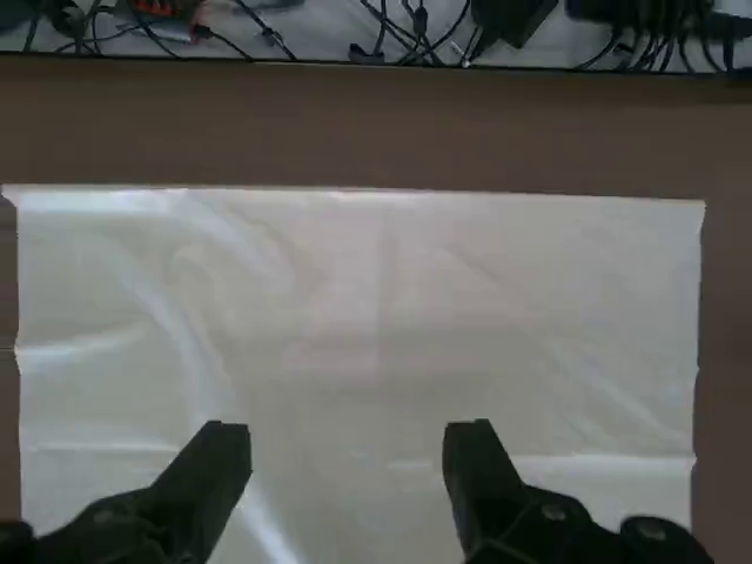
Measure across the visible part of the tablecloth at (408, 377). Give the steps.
True span ≈ 90.6 cm
Opposite edges: (22, 373), (694, 381)
Span in the image = sqrt((694 - 22)^2 + (381 - 373)^2) = 672 px
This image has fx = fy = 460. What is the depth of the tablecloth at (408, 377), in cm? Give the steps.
Depth = focal length * true span / span in the image = 460 * 90.6 / 672 = 62.0 cm
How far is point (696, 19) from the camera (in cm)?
61.5
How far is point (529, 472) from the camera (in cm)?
62.6
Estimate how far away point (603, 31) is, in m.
0.619
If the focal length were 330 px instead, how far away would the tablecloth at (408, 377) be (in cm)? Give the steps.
Depth = focal length * true span / span in the image = 330 * 90.6 / 672 = 44.5 cm
